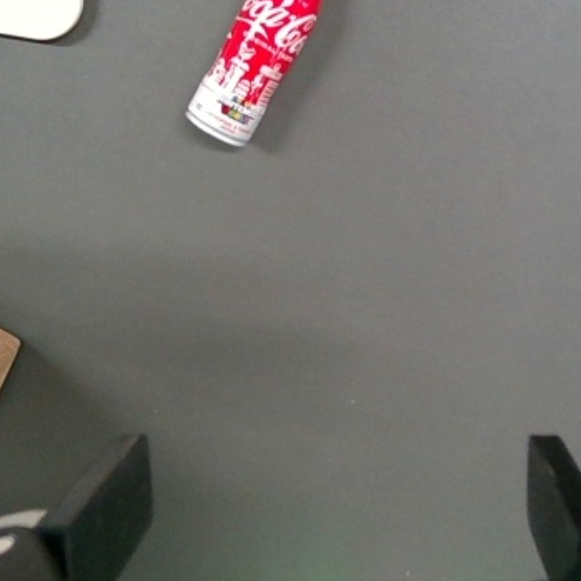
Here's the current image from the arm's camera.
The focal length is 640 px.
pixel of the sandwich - Can't see any sandwich
can see the bottle - True
